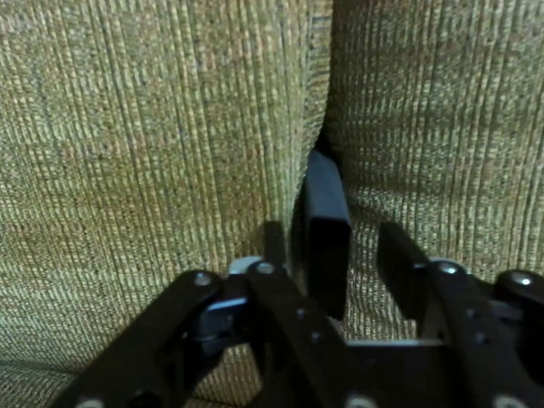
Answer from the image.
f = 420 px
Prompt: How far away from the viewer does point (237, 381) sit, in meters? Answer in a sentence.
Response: The range from the camera to point (237, 381) is 0.205 metres.

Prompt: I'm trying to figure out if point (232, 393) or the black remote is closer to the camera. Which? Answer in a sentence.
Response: Of point (232, 393) and the black remote, nearest the camera position is the black remote.

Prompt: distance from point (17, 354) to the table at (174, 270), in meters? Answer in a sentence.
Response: I'd need a view that shows the table, and this one doesn't.

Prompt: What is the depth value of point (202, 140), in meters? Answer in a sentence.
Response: The camera is separated from point (202, 140) by 0.157 metres.

